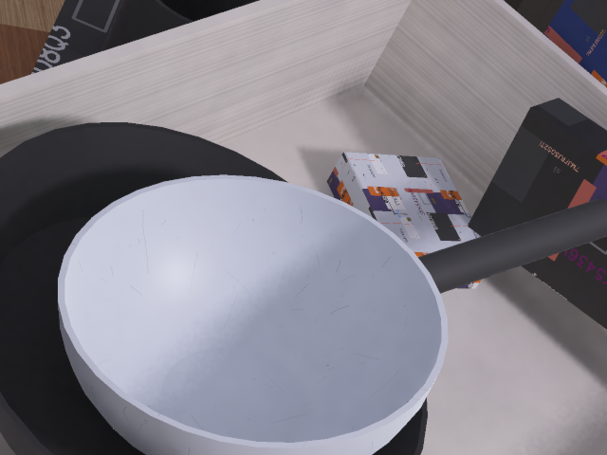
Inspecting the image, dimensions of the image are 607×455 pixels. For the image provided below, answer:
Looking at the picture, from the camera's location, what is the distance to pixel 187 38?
0.858 m

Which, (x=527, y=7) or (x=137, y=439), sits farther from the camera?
(x=527, y=7)

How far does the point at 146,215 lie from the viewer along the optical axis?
29.68 inches

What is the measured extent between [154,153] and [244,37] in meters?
0.134

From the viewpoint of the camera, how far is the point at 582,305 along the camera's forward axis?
0.956 m

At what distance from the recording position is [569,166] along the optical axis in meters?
0.941

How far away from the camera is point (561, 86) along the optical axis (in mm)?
1009

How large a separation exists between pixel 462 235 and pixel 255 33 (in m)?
0.183

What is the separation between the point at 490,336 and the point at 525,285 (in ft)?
0.211

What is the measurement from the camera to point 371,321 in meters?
0.762

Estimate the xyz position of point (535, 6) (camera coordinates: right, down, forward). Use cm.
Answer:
(37.1, -35.4, 254.7)

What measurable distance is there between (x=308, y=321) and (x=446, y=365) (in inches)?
7.09

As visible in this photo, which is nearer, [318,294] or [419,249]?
[318,294]

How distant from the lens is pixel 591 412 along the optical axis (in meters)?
0.956

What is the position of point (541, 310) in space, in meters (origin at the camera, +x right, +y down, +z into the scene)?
(0.150, 0.052, 1.007)

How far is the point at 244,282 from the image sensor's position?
0.781 m

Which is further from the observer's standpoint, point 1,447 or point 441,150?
point 441,150
